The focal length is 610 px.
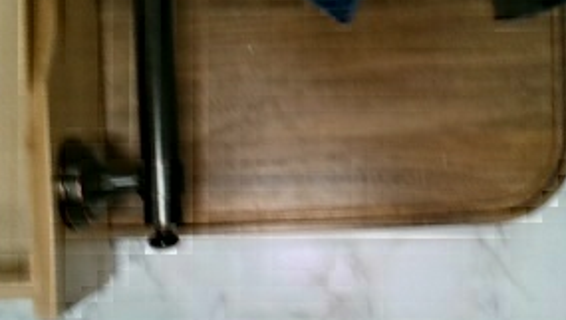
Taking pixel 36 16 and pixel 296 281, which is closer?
pixel 36 16

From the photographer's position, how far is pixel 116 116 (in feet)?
1.33

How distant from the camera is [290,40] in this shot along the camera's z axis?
15.91 inches

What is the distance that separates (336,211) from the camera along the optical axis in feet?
1.32

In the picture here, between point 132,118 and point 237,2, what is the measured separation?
0.10 meters

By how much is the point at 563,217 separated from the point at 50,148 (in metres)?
0.32

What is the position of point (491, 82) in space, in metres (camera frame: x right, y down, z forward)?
(0.137, -0.051, 0.399)

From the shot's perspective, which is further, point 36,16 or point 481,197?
point 481,197

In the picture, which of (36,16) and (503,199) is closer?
(36,16)

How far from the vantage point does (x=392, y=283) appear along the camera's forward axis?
1.358 ft

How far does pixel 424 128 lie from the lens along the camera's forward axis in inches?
15.74

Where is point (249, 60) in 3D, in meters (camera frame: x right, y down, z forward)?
(-0.022, -0.065, 0.405)

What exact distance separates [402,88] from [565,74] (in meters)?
0.11

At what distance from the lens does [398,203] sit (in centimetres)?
40.1

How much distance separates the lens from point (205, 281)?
1.378ft

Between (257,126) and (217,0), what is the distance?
0.283 feet

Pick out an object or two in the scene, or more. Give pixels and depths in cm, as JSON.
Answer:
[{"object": "board", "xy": [372, 124], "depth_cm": 40.1}]

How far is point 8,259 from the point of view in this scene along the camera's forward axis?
0.39 meters
